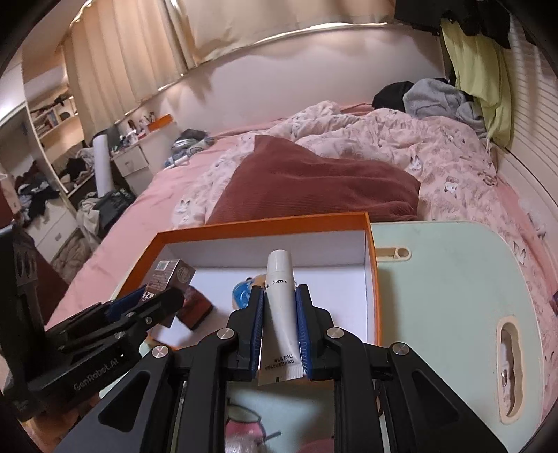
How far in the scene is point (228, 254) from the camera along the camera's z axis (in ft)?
0.768

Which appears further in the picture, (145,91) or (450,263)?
(145,91)

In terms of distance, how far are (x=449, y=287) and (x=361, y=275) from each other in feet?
0.305

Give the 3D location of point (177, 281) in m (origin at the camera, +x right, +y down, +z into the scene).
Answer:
(-0.081, 0.035, 0.155)

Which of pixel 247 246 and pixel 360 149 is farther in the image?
pixel 360 149

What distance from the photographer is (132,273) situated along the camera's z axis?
7.77 inches

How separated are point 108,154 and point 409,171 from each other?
6.256ft

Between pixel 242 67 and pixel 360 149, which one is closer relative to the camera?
pixel 360 149

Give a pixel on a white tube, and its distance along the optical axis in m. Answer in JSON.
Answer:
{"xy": [281, 300], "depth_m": 0.109}

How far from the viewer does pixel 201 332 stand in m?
0.192

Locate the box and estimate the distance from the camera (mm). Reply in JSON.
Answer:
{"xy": [265, 223], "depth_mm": 194}

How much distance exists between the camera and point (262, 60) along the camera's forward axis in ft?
3.069

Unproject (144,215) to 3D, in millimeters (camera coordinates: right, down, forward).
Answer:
(-629, -99, 859)

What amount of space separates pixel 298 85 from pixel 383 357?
1.325m

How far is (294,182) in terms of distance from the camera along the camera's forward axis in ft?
0.955

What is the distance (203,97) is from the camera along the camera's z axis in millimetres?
1171

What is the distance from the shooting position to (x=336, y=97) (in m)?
1.008

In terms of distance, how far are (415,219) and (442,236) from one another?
48 millimetres

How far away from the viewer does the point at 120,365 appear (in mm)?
72
